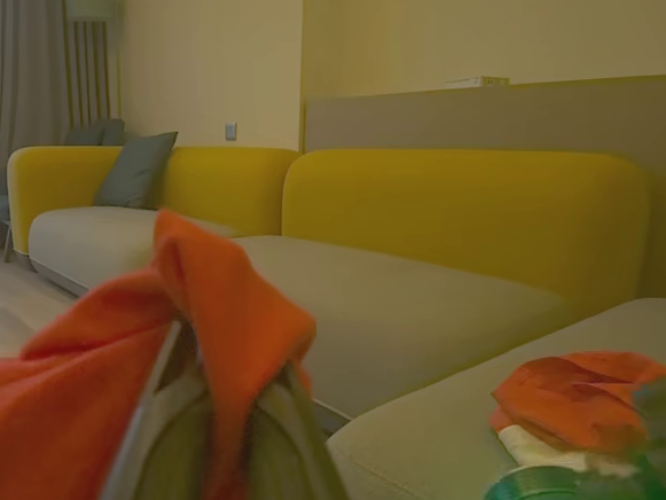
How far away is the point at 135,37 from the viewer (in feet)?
11.68

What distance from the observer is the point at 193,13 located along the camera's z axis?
310.2cm

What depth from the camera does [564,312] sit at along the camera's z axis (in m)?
1.39

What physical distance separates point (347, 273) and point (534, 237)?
1.610 feet

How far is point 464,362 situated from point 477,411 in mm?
385

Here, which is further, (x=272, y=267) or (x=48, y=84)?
(x=48, y=84)

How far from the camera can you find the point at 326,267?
5.132 feet

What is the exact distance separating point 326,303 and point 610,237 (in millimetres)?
725

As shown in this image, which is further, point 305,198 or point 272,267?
point 305,198

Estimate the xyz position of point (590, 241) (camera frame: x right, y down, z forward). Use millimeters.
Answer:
(617, -22, 1478)

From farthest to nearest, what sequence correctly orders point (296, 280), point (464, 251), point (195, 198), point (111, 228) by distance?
point (195, 198)
point (111, 228)
point (464, 251)
point (296, 280)

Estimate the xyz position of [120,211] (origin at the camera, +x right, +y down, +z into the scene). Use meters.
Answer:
(-1.001, -0.181, 2.518)

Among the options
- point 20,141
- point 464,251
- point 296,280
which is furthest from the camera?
point 20,141

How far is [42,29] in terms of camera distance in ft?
11.19

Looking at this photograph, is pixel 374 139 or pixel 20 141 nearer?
pixel 374 139

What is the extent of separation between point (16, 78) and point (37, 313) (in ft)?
6.65

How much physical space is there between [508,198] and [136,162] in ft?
6.48

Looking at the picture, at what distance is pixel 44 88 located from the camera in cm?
347.8

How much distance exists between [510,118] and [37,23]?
3092mm

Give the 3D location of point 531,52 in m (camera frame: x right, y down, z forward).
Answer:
(0.722, -0.736, 2.194)

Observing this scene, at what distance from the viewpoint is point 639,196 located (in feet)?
4.96

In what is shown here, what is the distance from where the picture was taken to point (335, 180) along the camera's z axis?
2.06 meters

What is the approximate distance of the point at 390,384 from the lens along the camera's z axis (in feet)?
3.81
